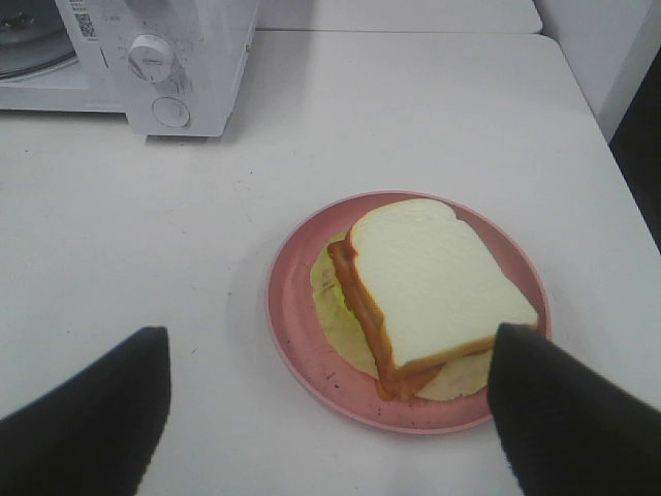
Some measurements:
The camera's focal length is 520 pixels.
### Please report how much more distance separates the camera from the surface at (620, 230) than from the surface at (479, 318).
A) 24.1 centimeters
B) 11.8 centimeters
B

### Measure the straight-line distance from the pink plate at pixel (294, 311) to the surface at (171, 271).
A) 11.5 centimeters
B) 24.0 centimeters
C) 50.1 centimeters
A

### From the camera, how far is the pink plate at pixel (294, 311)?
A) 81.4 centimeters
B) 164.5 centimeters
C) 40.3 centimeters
C

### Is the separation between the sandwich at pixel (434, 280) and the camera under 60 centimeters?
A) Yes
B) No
A

